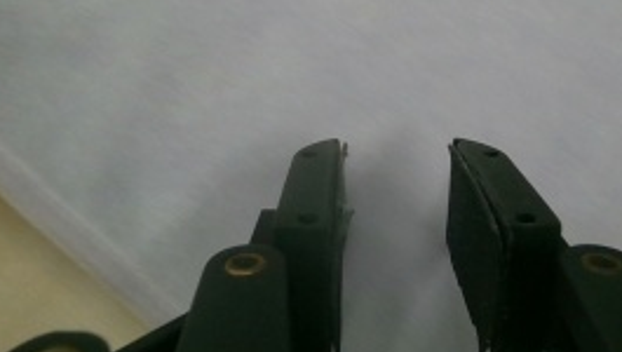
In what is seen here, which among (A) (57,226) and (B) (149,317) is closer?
(B) (149,317)

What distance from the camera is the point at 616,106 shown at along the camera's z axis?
163 millimetres

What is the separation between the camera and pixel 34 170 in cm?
12.5

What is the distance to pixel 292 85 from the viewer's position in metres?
0.140

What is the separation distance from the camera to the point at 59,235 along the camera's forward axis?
12.2cm

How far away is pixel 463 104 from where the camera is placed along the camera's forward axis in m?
0.154

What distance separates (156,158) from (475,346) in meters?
0.081

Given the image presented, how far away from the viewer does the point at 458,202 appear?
0.306 feet

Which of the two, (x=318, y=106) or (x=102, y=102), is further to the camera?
(x=318, y=106)

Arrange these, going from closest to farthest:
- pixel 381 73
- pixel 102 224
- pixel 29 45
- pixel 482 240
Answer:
pixel 482 240
pixel 102 224
pixel 29 45
pixel 381 73

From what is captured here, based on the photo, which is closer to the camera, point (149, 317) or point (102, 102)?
point (149, 317)

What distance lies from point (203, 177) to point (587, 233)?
107mm

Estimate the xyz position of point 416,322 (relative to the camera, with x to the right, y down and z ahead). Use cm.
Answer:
(2.3, 3.1, 10.8)

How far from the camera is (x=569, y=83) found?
0.537 feet

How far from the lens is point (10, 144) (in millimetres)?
126

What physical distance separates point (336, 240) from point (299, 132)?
0.184 feet

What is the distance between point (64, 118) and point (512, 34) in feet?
0.452

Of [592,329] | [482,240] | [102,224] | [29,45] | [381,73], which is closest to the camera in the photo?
[592,329]

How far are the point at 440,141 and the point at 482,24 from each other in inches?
2.02

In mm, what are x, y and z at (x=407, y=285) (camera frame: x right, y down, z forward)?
(22, 24, 114)

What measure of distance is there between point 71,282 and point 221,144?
0.044 meters

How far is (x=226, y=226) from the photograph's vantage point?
0.114 meters

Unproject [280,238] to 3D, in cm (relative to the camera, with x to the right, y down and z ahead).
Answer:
(-0.4, 0.9, 7.8)
